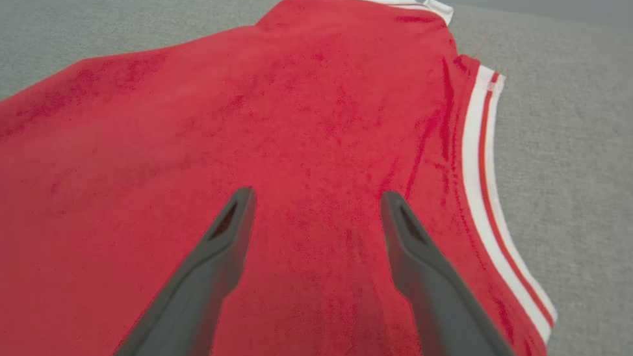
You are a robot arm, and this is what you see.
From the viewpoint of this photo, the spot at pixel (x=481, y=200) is 6.8 in away.
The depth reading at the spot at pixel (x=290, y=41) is 7.6 in.
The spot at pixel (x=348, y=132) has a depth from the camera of 7.3 in.
